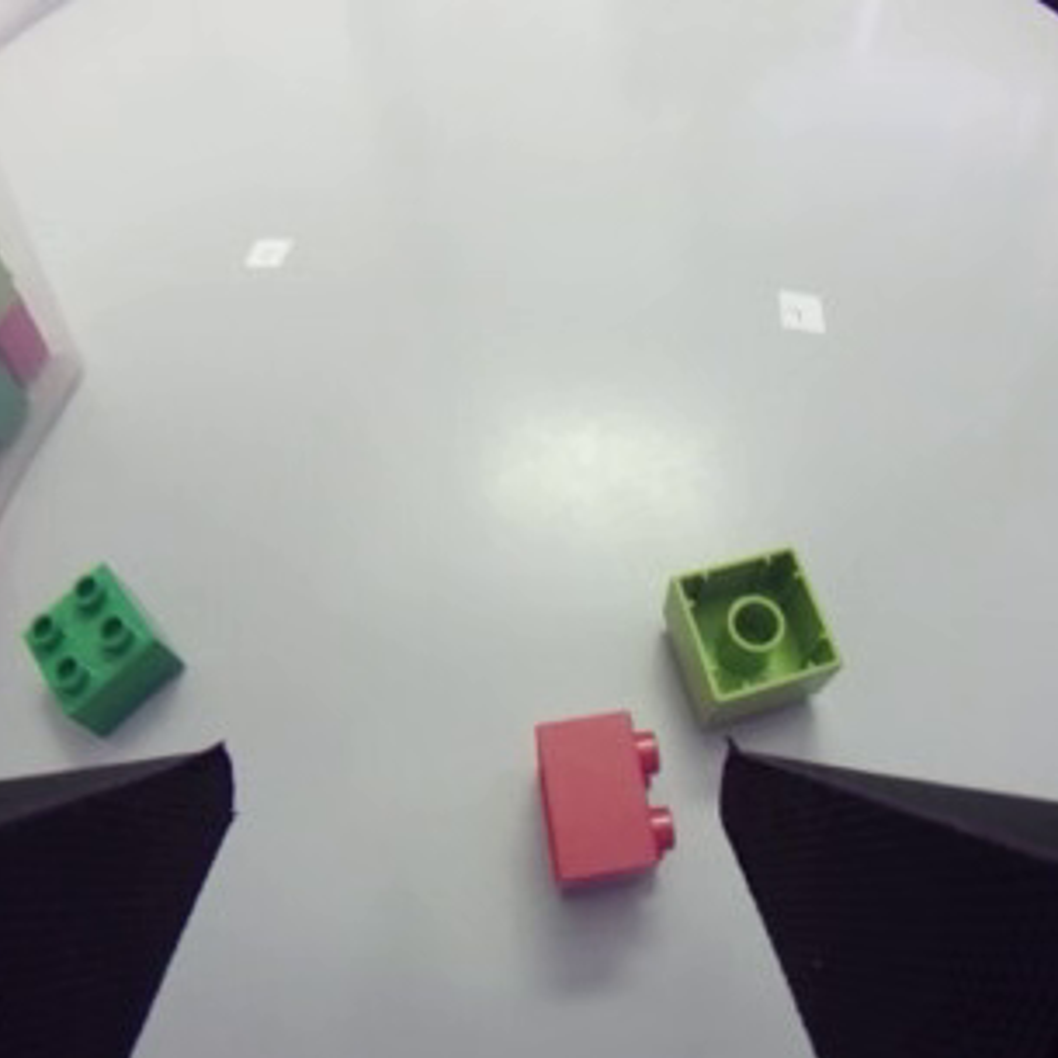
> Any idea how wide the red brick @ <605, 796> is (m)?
0.021 metres
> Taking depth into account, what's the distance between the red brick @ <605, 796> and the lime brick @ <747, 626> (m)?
0.060 metres
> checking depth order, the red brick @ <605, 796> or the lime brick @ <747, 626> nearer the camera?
the red brick
